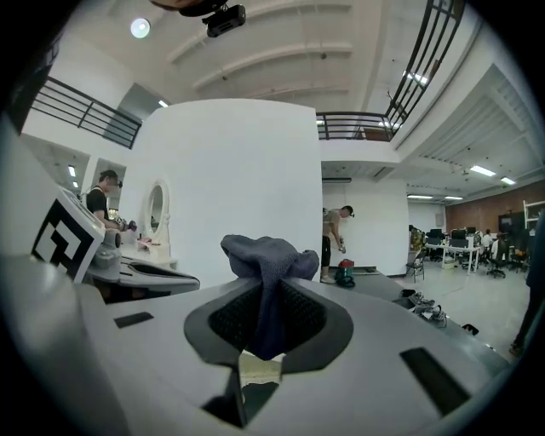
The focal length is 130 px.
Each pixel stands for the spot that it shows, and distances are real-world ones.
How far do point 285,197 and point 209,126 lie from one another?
3.511 ft

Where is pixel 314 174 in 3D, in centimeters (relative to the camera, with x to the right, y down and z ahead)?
(25.7, -25.2, 77.1)

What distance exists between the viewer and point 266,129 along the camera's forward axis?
2.906 feet

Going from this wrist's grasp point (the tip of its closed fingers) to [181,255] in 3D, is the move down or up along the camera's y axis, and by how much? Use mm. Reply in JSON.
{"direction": "down", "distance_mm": 324}

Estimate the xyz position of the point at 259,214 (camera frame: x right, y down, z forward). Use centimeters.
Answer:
(-9.6, -0.5, 84.4)

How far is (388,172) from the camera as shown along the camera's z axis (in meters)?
2.310

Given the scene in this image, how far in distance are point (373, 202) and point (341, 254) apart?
1.628 metres

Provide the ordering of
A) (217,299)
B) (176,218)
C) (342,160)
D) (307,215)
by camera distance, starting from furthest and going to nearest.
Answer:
(342,160), (176,218), (307,215), (217,299)

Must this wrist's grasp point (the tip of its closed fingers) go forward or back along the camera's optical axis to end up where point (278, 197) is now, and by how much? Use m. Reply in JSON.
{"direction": "forward", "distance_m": 0.712}

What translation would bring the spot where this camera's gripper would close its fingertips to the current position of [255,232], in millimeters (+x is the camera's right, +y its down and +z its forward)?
(-117, 66, 734)

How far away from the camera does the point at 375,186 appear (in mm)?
2910

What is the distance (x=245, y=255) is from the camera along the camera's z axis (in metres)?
0.110

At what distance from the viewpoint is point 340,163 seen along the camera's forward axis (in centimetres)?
222.9

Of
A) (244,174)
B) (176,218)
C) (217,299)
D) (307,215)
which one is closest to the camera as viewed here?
(217,299)

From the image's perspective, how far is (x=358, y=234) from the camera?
116.03 inches

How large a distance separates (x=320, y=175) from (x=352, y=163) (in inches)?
78.96

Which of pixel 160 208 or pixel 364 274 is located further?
pixel 364 274

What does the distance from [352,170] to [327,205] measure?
3.622 feet

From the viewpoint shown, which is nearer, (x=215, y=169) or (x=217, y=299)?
(x=217, y=299)

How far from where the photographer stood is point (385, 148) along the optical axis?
1.858 metres

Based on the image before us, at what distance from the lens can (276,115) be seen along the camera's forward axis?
87.7 cm

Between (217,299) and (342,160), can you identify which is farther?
(342,160)

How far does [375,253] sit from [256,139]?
12.163 ft

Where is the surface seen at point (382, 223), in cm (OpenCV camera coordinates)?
(285.5, 22.6, 277.8)

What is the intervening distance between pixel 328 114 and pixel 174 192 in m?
3.265

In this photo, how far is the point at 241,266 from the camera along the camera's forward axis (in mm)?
113

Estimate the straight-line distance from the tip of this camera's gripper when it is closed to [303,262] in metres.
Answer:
0.036
